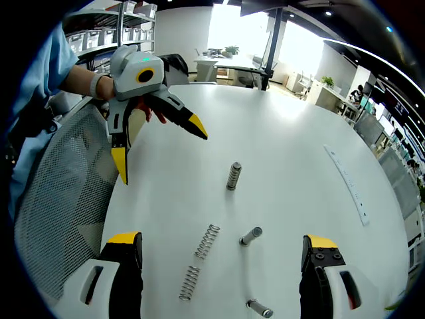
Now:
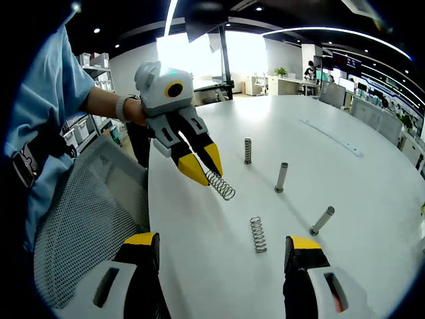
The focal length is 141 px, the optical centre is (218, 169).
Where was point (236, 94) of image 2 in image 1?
[276, 83]
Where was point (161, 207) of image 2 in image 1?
[120, 201]
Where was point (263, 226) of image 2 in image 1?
[199, 274]
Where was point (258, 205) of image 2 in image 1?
[209, 249]
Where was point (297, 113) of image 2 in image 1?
[325, 137]
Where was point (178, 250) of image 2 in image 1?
hidden
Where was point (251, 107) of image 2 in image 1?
[278, 108]
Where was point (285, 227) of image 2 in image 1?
[221, 286]
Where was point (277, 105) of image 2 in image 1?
[308, 117]
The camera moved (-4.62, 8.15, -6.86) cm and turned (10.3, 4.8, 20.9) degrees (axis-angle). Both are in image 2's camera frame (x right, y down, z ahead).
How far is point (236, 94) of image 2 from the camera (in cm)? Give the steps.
In image 1: (276, 83)
Lens distortion: too large to triangulate
Estimated depth ≈ 438.4 cm
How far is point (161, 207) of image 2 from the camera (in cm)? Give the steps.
In image 1: (120, 201)
Lens distortion: too large to triangulate
Estimated depth ≈ 23.9 cm
